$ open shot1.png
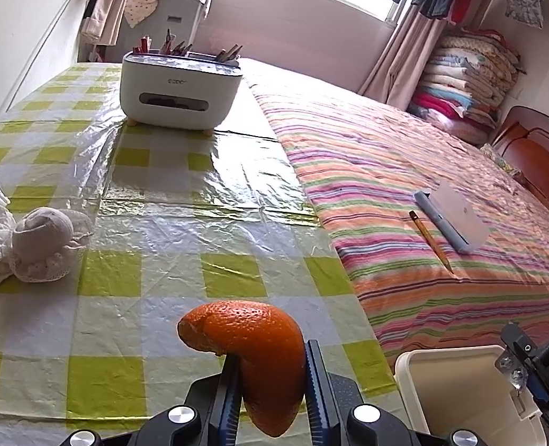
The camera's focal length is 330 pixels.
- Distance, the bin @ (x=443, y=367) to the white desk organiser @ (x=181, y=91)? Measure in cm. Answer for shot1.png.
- Approx. 52.2 cm
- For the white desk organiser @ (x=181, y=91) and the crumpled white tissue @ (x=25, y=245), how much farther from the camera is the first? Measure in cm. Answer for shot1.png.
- Approx. 26.3 cm
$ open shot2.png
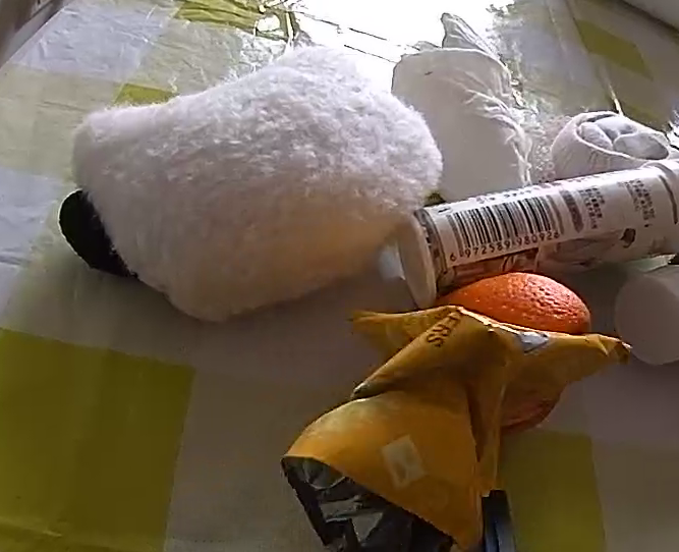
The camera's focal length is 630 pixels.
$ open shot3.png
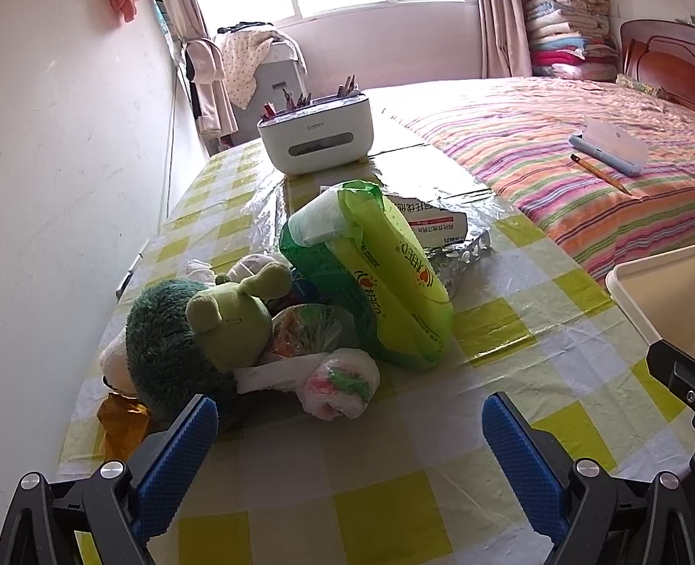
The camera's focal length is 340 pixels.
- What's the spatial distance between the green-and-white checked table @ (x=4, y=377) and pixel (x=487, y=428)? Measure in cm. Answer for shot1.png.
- Approx. 53.6 cm
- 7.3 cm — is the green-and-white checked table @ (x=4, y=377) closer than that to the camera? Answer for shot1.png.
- No
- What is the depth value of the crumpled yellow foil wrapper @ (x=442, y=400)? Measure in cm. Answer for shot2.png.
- Approx. 10.8 cm
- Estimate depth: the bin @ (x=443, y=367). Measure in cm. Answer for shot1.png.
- Approx. 30.0 cm
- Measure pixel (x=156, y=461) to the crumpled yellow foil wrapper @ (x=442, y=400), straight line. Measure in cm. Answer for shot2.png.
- Approx. 7.1 cm
